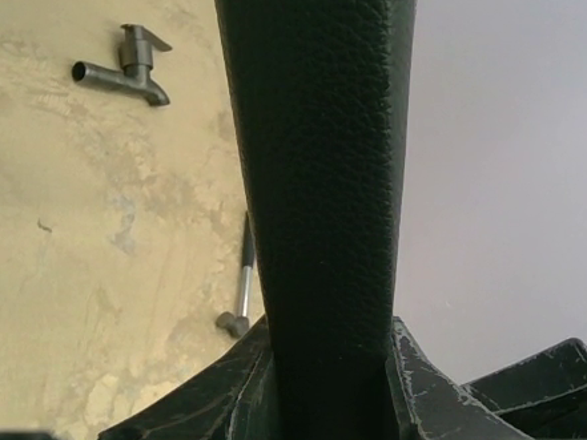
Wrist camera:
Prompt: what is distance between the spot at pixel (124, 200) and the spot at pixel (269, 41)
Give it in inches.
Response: 19.8 in

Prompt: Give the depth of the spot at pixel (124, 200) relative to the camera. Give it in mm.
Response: 553 mm

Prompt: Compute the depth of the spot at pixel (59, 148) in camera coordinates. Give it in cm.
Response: 50.8 cm

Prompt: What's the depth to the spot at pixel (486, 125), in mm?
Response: 741 mm

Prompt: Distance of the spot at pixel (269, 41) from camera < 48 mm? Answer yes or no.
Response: No

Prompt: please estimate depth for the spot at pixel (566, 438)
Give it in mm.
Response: 198 mm

